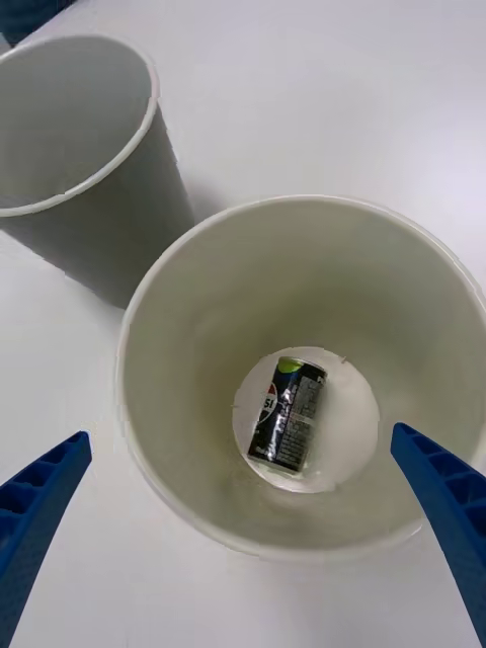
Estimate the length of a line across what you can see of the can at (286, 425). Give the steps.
True size ≈ 9.8 cm
Opposite edges: (273, 464), (307, 363)
Size in pixels = √((307 − 273)² + (464 − 363)²) = 107 px
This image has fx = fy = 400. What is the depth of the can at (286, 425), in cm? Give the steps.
Depth = focal length × true size / size in pixels = 400 × 9.8 / 107 = 36.6 cm
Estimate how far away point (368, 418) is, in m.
0.405
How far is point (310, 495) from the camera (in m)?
0.373
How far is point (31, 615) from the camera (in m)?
0.383
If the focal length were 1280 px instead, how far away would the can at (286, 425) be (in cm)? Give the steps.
Depth = focal length × true size / size in pixels = 1280 × 9.8 / 107 = 117.2 cm
